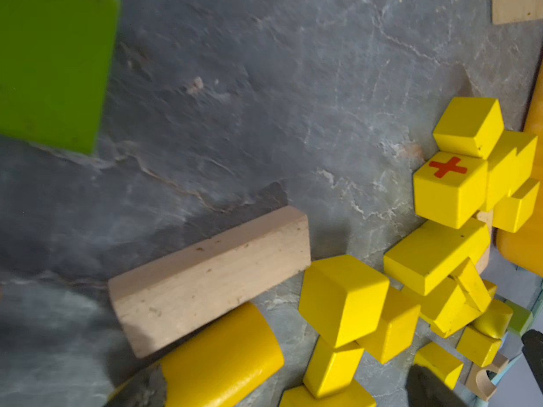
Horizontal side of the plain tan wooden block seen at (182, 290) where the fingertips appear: right
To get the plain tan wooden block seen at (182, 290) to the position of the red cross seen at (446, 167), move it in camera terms 130 mm right, 51 mm up and 71 mm forward.
